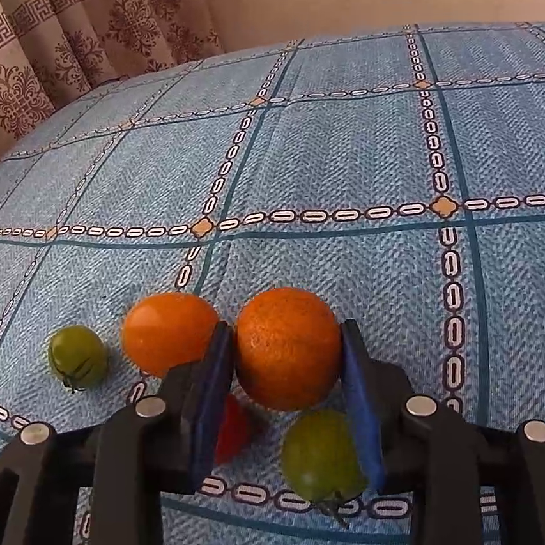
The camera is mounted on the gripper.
the orange near x=287, y=330 depth from viewpoint (centimetres) ... 11
the red tomato near x=237, y=429 depth from viewpoint (centimetres) ... 12
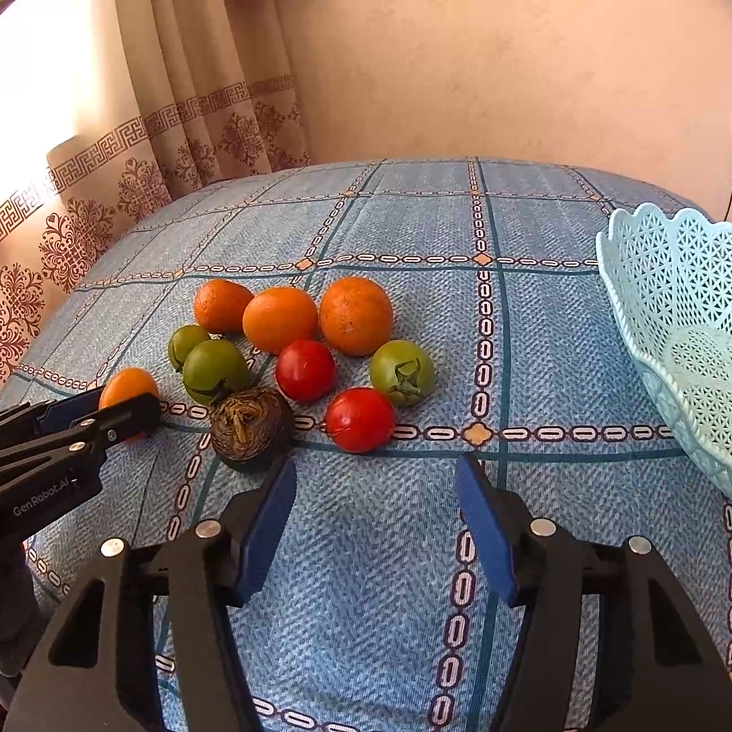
the red tomato near x=358, y=415 depth from viewpoint (centimetres) ... 13
the dark brown wrinkled fruit depth from viewpoint (centimetres) ... 14
